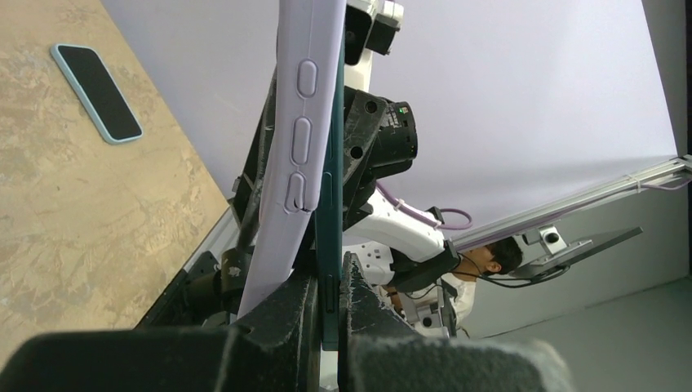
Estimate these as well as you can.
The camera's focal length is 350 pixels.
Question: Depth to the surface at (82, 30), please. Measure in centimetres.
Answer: Roughly 55.3 centimeters

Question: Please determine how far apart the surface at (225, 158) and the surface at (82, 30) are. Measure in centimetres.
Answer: Roughly 31.7 centimeters

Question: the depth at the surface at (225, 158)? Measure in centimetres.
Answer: Roughly 76.5 centimeters

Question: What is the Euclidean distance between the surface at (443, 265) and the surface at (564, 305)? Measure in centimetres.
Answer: Roughly 293.5 centimeters

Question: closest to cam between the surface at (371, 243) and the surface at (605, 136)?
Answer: The surface at (371, 243)

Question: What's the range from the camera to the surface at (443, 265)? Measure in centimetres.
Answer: Roughly 52.4 centimeters

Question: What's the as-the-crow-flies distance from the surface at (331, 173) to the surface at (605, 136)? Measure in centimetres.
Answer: Roughly 83.0 centimeters

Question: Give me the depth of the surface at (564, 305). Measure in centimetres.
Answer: Roughly 285.4 centimeters

